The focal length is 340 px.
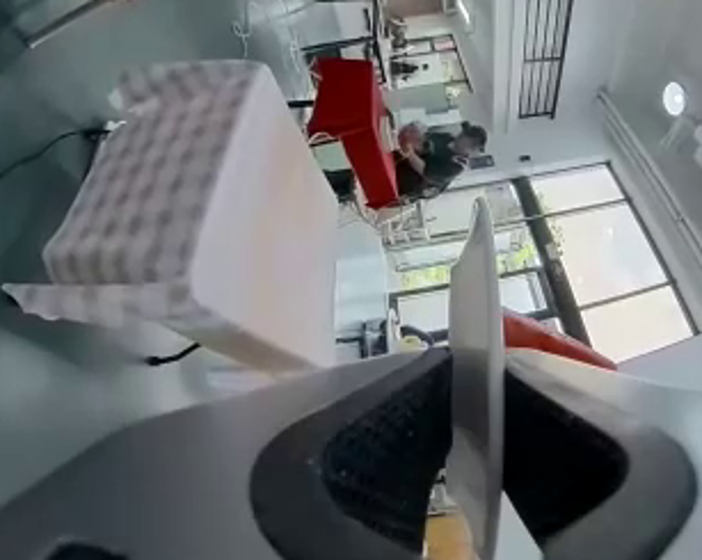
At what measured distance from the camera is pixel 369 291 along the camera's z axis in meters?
4.284

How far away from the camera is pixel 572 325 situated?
409.5 centimetres

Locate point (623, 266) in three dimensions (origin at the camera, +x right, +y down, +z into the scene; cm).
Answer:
(390.5, 2.8, 412.8)

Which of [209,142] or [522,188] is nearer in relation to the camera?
[209,142]

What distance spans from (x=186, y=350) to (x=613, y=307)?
4939 millimetres

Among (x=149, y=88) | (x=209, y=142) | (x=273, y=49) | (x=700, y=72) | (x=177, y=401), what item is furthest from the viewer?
(x=700, y=72)

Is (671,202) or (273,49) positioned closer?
(273,49)

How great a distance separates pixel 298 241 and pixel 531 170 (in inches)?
207.53

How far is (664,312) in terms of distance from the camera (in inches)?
145.26

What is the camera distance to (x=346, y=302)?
3.444 metres

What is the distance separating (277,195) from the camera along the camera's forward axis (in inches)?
33.38

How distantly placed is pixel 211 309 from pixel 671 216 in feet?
18.742

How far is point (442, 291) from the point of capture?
4933 mm

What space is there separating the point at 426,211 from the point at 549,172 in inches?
89.23

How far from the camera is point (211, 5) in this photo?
4.876ft

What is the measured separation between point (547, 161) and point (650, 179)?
1748 mm

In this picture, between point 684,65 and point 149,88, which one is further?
point 684,65

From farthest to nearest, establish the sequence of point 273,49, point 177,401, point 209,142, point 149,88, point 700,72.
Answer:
point 700,72 > point 273,49 > point 177,401 > point 149,88 > point 209,142

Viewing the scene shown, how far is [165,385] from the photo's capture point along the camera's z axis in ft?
4.060

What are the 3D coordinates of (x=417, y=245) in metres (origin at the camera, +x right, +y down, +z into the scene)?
(0.978, -0.496, 5.195)

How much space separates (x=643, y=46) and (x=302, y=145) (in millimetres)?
6368

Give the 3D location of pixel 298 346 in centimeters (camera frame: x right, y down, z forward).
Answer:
(-12.3, 15.5, 86.5)

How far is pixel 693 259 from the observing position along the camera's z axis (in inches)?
131.96
